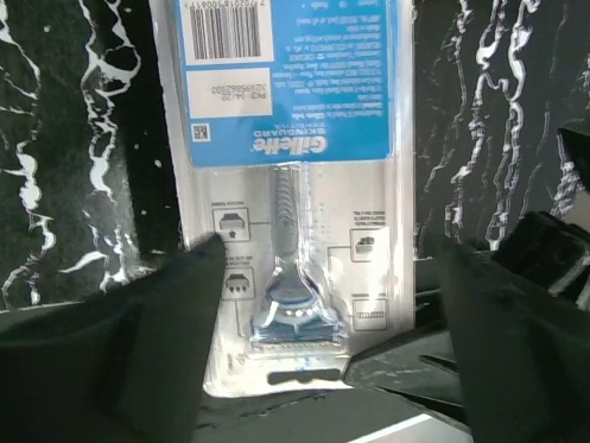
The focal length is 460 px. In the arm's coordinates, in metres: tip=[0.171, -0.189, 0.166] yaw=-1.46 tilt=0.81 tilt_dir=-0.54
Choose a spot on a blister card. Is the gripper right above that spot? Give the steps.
Blister card: at (284, 50)
Spot straight below the gripper: (262, 205)
Offset right in the picture ≈ 0.010 m
Offset up in the picture ≈ 0.062 m
Picture right, in the arm's axes = (cos(yaw), sin(yaw)) = (cos(-1.46), sin(-1.46)) = (0.111, -0.994)
Picture up, in the arm's axes = (-sin(yaw), cos(yaw)) = (0.994, 0.111)
Move = offset right × picture right + offset up × picture up = 0.010 × (0.111, -0.994) + 0.062 × (0.994, 0.111) = (0.063, -0.003) m
Goal = tip + move = (0.171, -0.189) + (0.063, -0.003) = (0.234, -0.192) m
Length of the move = √(0.063² + (-0.003)²) = 0.063 m
Lined up (within 0.02 m)? 0.063 ≥ 0.02, so no
